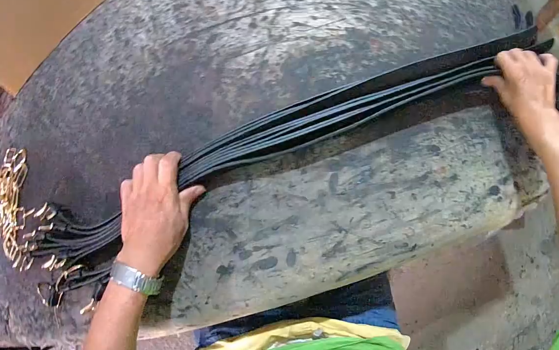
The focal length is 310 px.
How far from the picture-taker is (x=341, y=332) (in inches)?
16.86

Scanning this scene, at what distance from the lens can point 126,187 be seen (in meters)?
0.359

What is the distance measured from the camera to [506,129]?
376 mm

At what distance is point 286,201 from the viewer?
38.5 cm

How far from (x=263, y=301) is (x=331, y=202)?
0.153m

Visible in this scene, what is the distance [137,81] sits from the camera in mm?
450

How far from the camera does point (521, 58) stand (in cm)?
31.2

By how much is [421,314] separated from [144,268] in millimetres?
1076

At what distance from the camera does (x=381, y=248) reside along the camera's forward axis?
0.357m

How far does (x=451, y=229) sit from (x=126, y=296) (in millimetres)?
405

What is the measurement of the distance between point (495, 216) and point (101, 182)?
23.12 inches

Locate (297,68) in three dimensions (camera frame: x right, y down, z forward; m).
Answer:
(0.022, -0.157, 0.433)

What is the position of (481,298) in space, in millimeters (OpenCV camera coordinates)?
(813, 517, 972)

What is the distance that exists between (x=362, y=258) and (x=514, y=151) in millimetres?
294

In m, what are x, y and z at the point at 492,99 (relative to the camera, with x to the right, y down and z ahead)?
(0.335, -0.126, 0.388)

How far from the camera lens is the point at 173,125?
0.426m

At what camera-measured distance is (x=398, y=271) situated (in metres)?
1.050

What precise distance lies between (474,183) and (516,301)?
107.5 cm
